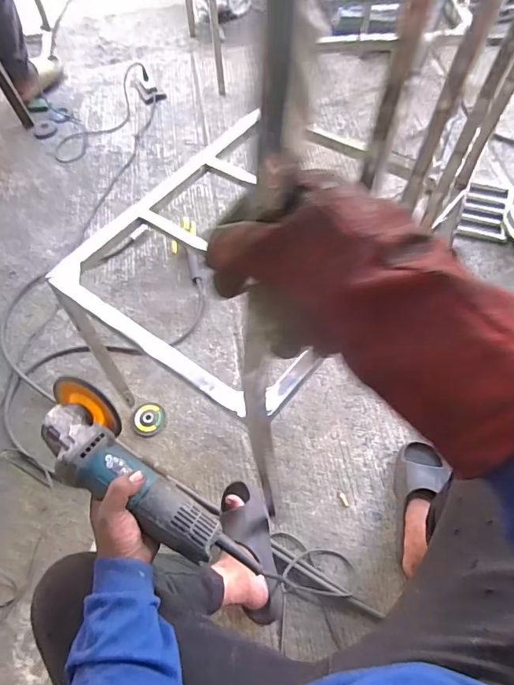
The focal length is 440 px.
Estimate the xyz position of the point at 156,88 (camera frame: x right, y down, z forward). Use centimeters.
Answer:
(-42.3, -101.5, 195.4)

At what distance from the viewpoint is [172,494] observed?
482 mm

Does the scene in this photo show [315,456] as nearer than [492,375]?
No

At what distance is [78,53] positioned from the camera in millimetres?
2192

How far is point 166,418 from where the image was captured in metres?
1.156

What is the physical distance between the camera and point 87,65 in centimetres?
212.9

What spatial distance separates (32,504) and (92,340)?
18.00 inches

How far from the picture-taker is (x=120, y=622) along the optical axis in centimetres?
39.7

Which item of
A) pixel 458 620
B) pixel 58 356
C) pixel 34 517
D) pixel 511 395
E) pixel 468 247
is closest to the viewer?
pixel 511 395

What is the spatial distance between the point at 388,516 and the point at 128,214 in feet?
2.786

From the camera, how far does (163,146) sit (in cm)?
176.9

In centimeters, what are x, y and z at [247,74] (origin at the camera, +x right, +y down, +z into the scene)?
(-5.1, -112.2, 207.0)

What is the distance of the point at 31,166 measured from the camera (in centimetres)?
175.7

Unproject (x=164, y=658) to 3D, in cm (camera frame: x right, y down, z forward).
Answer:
(-9.2, 31.5, 39.6)

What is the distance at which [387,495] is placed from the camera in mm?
1017

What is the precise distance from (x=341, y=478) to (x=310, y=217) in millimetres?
884

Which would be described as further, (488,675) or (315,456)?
(315,456)

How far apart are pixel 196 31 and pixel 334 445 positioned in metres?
1.812

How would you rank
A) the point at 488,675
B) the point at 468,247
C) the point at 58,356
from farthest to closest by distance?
the point at 468,247 > the point at 58,356 > the point at 488,675

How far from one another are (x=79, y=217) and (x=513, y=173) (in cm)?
148.6

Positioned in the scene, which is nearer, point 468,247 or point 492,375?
point 492,375

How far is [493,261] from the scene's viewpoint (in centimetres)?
140.3

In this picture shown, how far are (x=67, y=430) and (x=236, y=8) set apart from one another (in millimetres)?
2410
